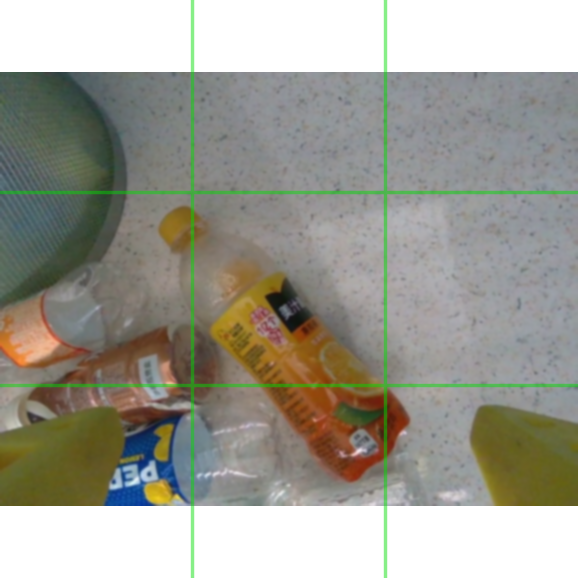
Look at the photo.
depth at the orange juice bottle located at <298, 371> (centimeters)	20.4
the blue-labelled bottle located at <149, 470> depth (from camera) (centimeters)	21.3
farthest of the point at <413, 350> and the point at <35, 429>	point at <413, 350>
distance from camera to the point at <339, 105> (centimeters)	27.2
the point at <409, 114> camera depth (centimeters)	26.3
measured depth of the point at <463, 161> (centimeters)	25.5
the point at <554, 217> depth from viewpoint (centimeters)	24.4
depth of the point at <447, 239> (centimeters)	25.4
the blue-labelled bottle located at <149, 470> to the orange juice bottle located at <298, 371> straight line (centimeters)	11.0
